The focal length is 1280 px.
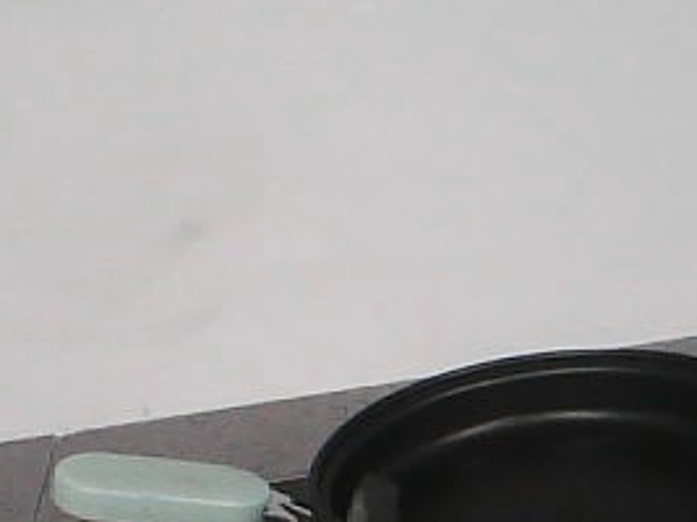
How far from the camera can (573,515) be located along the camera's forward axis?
42.9 cm

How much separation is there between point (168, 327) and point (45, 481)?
103 millimetres

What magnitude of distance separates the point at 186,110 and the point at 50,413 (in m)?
0.18

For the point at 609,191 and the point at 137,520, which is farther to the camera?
the point at 609,191

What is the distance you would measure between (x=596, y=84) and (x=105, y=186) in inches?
10.02

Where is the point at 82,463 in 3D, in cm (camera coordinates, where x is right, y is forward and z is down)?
(-8.0, 37.9, 6.0)

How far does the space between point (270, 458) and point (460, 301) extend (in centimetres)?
13.8

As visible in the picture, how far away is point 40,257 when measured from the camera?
664mm

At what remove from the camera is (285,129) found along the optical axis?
653 mm

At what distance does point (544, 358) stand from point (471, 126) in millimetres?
202

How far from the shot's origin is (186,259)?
67.2cm

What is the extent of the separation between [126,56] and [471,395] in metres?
0.26

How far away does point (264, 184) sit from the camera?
0.66 m

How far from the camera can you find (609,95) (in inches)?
26.04

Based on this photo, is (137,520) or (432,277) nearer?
(137,520)

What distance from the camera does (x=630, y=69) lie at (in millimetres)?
657

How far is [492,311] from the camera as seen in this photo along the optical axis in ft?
2.29

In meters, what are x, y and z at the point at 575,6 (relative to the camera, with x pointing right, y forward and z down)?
(0.112, 0.644, -0.125)

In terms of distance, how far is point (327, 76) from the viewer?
645 mm

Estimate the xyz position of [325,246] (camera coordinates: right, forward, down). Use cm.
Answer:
(-1.2, 67.7, -0.7)
